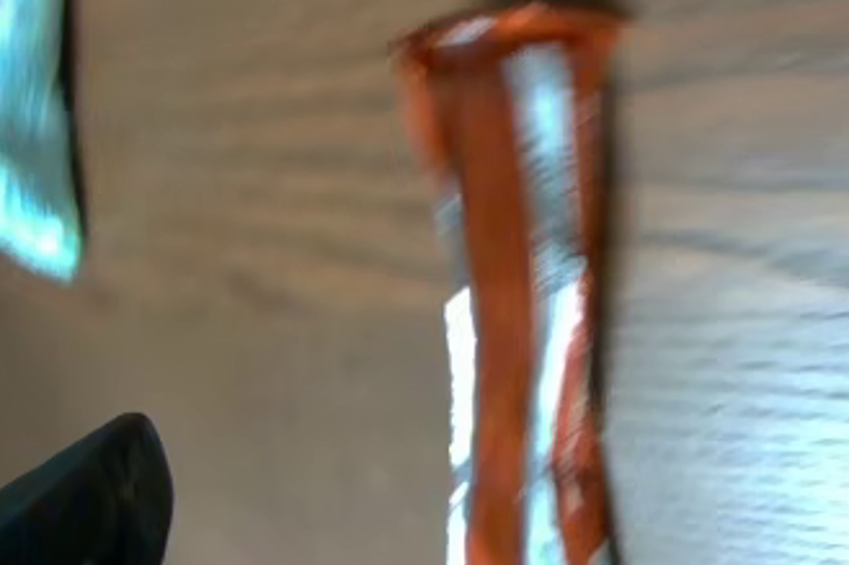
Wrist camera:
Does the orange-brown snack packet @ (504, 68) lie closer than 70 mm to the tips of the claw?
no
